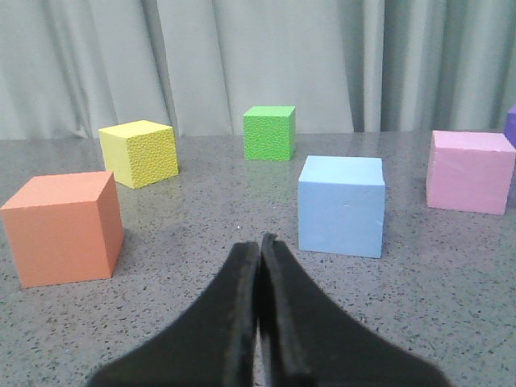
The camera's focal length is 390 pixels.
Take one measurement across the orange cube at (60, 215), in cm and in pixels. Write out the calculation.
True size ~ 8.2 cm
Opposite edges: (56, 175), (69, 282)
Apparent size = sqrt((69 - 56)**2 + (282 - 175)**2) = 108 px
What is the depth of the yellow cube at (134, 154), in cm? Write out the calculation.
True size ~ 8.4 cm
Opposite edges: (104, 161), (175, 146)
Apparent size = sqrt((175 - 104)**2 + (161 - 146)**2) = 73 px
Depth = focal length * true size / apparent size = 390 * 8.4 / 73 = 44.9 cm
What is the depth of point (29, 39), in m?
0.612
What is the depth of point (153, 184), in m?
0.458
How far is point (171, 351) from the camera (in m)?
0.062
